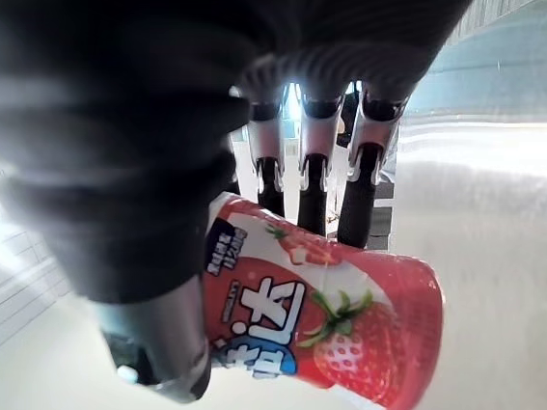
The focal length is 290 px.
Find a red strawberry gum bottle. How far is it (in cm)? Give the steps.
Location: (313, 309)
Endpoints: (293, 375), (337, 243)
Size in the image = √((337 − 293)² + (375 − 243)²) = 139 px
Physical size ≈ 4.8 cm
Distance = focal length × physical size ÷ size in the image = 290 × 4.8 ÷ 139 = 10.0 cm
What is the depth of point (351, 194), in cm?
14.4
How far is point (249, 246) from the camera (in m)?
0.098
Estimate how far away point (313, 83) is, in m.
0.095
